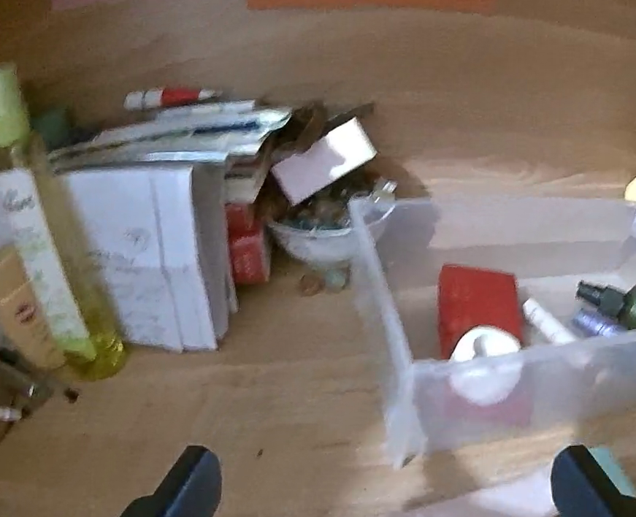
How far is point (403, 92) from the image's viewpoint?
1.231 ft

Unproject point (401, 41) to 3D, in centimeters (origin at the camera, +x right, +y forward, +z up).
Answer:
(6.5, 35.1, 19.0)

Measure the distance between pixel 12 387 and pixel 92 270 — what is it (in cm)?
11.9

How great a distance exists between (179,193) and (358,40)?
0.212m

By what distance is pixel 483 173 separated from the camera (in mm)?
415

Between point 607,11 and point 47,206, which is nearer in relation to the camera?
point 47,206

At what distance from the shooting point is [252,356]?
298 millimetres

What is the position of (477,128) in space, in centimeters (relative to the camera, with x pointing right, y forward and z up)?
(14.5, 39.2, 12.7)

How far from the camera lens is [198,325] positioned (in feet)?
0.956

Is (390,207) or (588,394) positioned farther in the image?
(390,207)

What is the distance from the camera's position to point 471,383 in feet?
0.601

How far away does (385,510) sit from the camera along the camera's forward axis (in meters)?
0.196

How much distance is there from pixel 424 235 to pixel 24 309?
0.291 meters

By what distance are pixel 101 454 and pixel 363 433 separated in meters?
0.164

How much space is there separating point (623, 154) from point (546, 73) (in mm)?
136

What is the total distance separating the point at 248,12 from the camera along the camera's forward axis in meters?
0.334

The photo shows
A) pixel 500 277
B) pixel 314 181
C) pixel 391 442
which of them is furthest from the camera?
pixel 314 181

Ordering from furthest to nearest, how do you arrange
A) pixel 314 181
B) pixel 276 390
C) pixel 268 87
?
pixel 268 87 → pixel 314 181 → pixel 276 390

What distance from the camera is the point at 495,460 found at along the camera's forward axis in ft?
0.700

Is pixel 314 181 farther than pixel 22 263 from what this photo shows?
Yes

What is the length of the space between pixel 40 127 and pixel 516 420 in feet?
1.403

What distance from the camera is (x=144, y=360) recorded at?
0.303 m

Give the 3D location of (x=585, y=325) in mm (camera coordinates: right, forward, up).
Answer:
(188, 272, -42)
